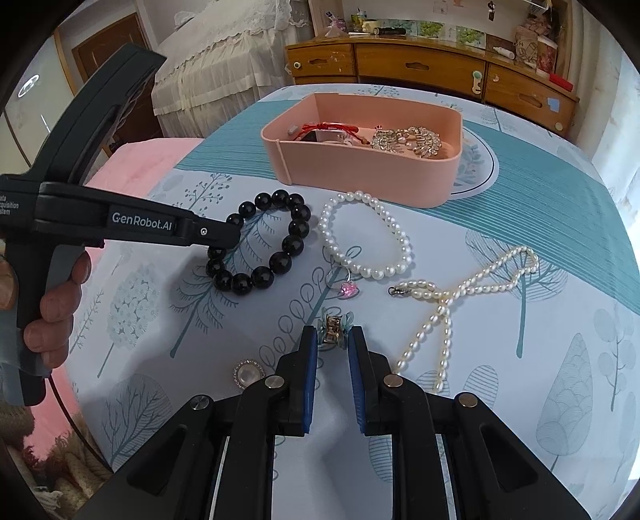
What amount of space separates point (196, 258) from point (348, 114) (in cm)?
23.6

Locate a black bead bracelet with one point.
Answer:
[294, 244]

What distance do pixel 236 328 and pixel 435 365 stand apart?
4.89 inches

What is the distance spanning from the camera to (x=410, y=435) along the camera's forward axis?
5.5 cm

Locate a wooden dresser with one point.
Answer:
(432,68)

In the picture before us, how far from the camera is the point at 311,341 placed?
10.8 cm

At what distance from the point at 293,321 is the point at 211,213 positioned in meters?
0.15

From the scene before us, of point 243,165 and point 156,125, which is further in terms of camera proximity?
point 156,125

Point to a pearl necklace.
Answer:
[445, 310]

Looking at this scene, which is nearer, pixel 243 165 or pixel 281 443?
pixel 281 443

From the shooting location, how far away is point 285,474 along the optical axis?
100 millimetres

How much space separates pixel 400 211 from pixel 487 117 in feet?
0.96

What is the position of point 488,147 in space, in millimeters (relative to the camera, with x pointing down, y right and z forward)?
(-156, 192, 223)

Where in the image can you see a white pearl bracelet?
[364,236]

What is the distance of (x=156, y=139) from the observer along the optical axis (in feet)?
2.73

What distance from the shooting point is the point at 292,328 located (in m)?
0.15

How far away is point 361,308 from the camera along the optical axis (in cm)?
14.6

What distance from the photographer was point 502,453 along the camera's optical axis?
0.04 m

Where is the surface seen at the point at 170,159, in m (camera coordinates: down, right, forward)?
(-0.396, -0.544, 0.634)

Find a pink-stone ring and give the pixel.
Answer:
(346, 286)

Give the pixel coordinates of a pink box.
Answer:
[360, 172]

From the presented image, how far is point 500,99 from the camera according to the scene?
0.52 meters
